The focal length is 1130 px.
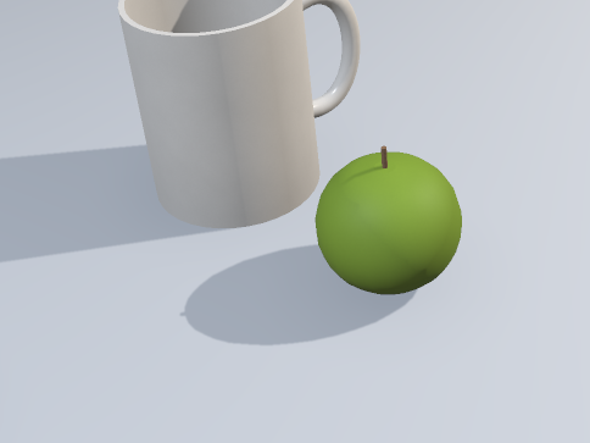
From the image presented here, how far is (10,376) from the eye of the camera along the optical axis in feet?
1.648

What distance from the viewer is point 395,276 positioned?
1.612ft

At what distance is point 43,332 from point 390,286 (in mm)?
164

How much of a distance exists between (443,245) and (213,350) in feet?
0.367

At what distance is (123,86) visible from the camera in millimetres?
710

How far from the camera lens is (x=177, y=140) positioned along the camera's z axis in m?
0.552

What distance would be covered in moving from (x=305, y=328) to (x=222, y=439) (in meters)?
0.073

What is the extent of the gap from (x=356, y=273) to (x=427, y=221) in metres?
0.039

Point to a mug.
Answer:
(231, 86)

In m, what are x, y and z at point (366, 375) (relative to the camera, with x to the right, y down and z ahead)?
(0.030, 0.066, 0.480)

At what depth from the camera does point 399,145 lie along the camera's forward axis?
24.52 inches

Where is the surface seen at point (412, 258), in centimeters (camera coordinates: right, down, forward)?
(5.1, 1.6, 48.7)

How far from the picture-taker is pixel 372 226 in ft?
1.586

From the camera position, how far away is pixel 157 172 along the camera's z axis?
58.1 centimetres

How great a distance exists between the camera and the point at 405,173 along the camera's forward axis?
49.3 centimetres
